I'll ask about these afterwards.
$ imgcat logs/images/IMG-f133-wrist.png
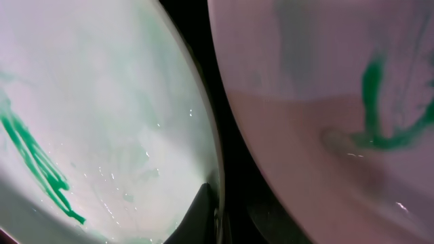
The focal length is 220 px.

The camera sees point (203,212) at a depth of 6.8 centimeters.
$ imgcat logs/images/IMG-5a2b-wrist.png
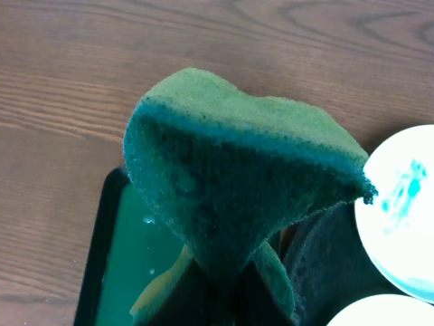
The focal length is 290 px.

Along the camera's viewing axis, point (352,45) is 42.3 centimeters out.
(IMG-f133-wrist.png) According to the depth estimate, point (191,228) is 6.0 centimeters from the camera.
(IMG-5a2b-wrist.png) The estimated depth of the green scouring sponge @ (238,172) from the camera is 7.3 centimeters.
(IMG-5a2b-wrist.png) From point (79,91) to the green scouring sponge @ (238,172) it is 38.5 centimeters.
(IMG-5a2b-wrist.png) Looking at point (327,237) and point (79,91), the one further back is point (79,91).
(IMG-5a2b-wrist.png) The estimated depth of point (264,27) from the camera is 43.2 centimeters.
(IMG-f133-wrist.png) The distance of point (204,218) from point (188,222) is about 0.5 centimeters.
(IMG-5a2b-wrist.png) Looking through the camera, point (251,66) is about 40.9 centimeters away.
